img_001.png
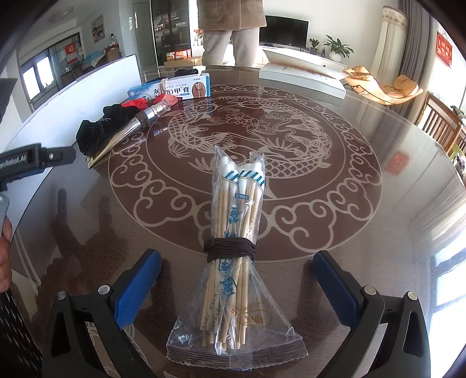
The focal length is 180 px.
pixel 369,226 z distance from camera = 0.12 metres
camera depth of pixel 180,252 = 0.12 metres
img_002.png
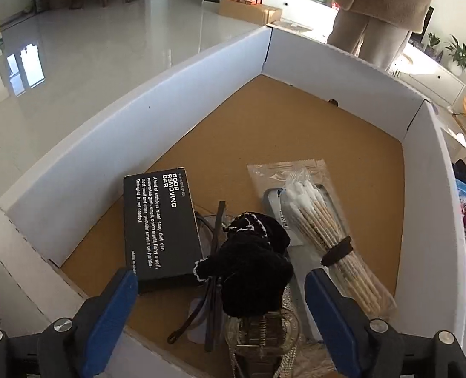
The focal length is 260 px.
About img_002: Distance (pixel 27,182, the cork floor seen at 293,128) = 0.32 metres
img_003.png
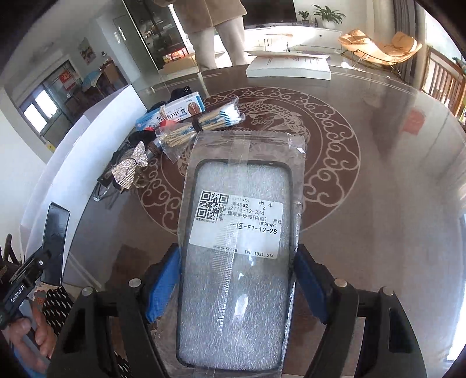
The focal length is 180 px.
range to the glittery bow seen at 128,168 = 0.21 metres
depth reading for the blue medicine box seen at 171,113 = 0.30 metres
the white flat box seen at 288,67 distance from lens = 0.32 metres
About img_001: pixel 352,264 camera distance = 0.11 metres
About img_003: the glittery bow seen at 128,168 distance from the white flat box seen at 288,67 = 0.39 metres
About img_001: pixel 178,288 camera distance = 0.10 metres
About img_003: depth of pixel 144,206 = 0.23 metres
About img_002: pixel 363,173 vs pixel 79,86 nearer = pixel 363,173
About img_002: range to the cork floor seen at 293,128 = 0.36 metres
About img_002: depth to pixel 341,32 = 0.94 metres
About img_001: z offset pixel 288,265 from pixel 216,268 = 0.02 metres
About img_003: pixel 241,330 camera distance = 0.09 metres
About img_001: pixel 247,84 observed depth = 0.31 metres
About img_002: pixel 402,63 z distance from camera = 2.13 metres
